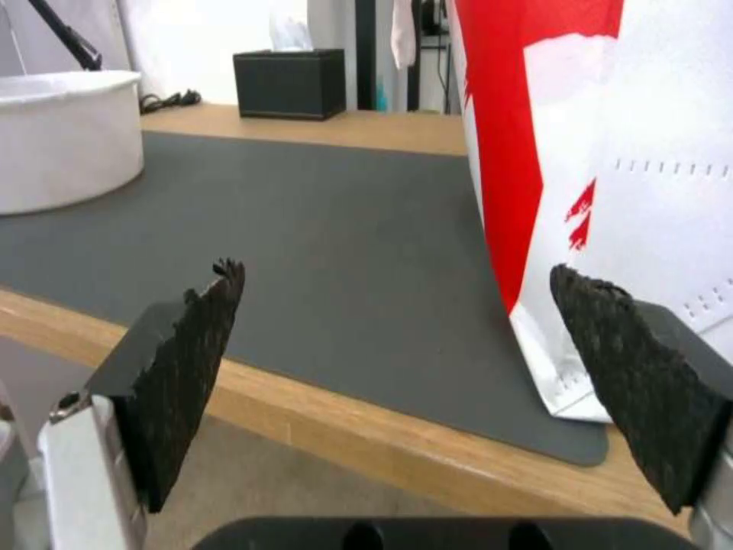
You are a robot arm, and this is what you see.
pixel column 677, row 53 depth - 5.5 in.
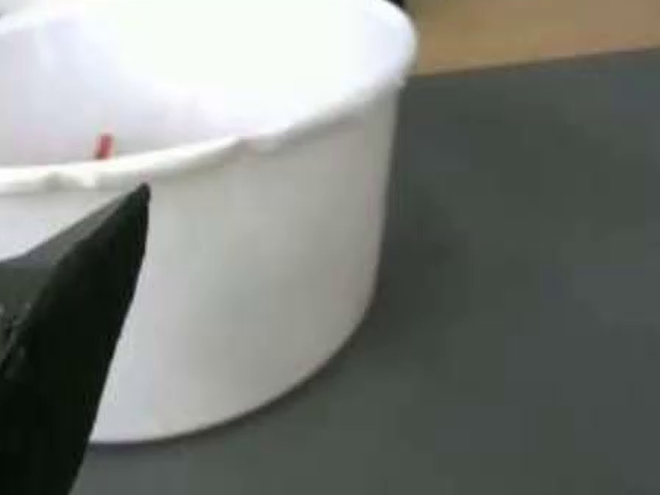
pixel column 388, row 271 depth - 13.5 in.
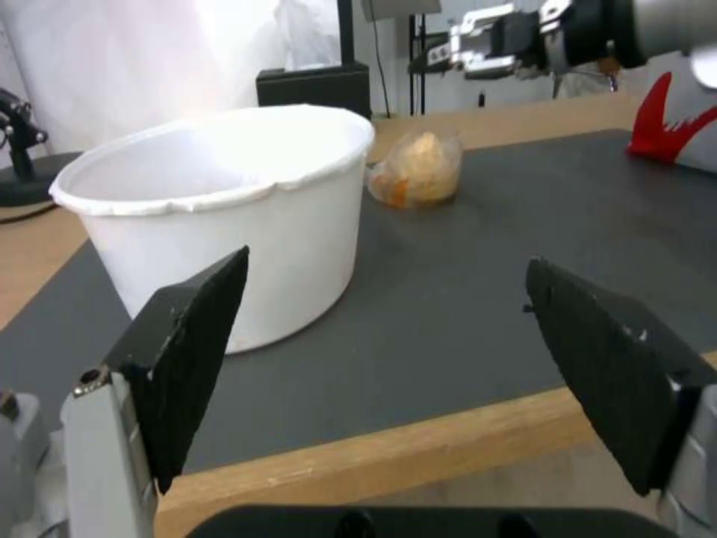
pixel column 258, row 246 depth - 8.3 in.
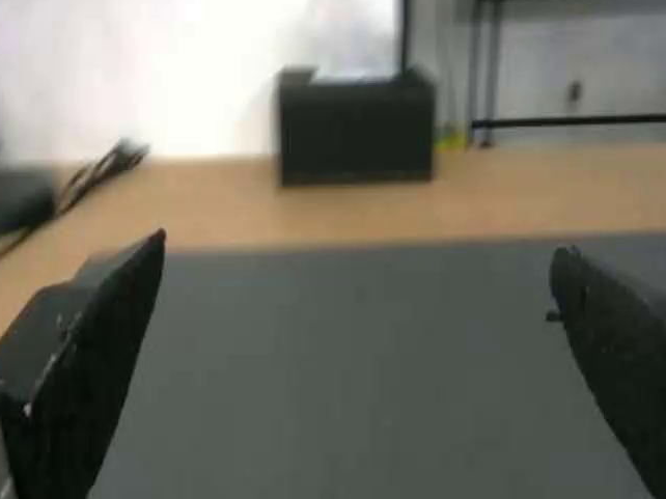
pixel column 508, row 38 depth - 119.1 in.
